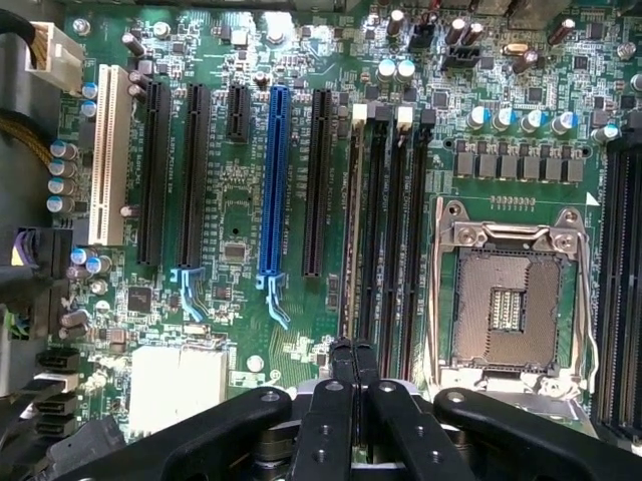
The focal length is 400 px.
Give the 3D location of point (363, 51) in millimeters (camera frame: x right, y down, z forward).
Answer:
(21, -96, 194)

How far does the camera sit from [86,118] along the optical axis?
0.20 m

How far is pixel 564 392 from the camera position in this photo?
0.19 meters

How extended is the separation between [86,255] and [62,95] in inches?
3.29

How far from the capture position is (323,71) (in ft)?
0.64

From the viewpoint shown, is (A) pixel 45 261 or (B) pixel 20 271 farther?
(A) pixel 45 261

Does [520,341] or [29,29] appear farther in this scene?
[520,341]

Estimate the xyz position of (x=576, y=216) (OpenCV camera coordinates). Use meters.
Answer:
(0.124, -0.014, 0.189)

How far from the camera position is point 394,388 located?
11.3cm

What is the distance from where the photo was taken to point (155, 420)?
18.9 cm

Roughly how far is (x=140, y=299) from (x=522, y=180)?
0.647 feet

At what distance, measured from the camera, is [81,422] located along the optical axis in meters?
0.20

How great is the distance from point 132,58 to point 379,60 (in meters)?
0.12

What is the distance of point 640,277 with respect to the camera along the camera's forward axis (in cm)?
18.5

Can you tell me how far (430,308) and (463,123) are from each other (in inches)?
3.59

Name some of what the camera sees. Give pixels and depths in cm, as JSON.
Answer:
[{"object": "ram", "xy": [354, 230], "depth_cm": 19.1}]

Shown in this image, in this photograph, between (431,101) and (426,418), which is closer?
(426,418)

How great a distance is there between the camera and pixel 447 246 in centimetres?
19.0
